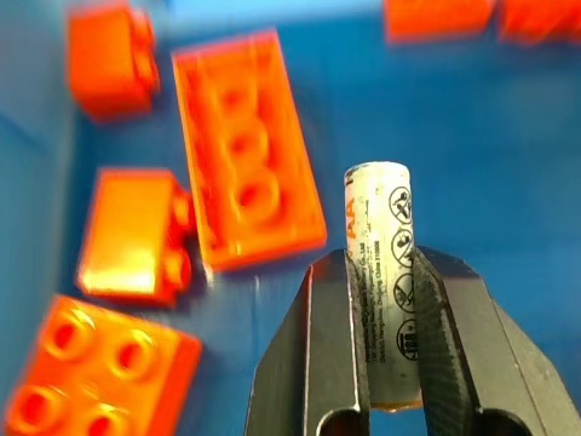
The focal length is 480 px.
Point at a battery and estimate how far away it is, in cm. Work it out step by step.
Position in the image: (383, 286)
Endpoints: (375, 161), (390, 409)
Span in pixels = sqrt((390 - 375)^2 + (409 - 161)^2) = 248 px
Actual span: about 4.9 cm
Distance from the camera = focal length * actual span / span in pixels = 480 * 4.9 / 248 = 9.5 cm
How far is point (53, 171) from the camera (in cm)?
14.6
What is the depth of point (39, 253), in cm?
13.5
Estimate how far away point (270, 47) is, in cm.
15.0
